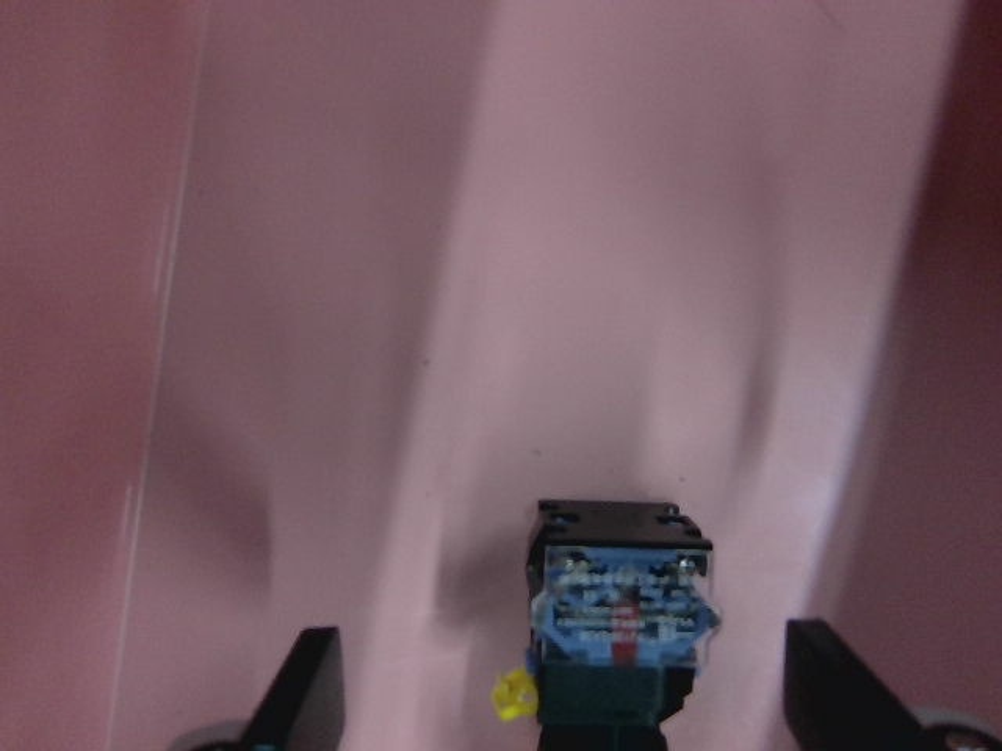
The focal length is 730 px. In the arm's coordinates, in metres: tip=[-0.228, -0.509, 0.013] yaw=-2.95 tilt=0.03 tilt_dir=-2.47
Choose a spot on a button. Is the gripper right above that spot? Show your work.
Button: pixel (625, 628)
Going straight down, the gripper lands at: (558, 639)
Gap right in the picture: about 0.011 m
Gap up in the picture: about 0.011 m
Picture right, in the arm's axes = (cos(yaw), sin(yaw)) = (cos(-2.95), sin(-2.95)) = (-0.982, -0.190)
Picture up, in the arm's axes = (-sin(yaw), cos(yaw)) = (0.190, -0.982)
Move = gap right * picture right + gap up * picture up = 0.011 * (-0.982, -0.190) + 0.011 * (0.190, -0.982) = (-0.009, -0.013) m
New position = tip + move = (-0.228, -0.509) + (-0.009, -0.013) = (-0.237, -0.522) m
Distance to move = sqrt((-0.009)^2 + (-0.013)^2) = 0.016 m
Lined up (within 0.02 m)? 0.016 < 0.02, so yes
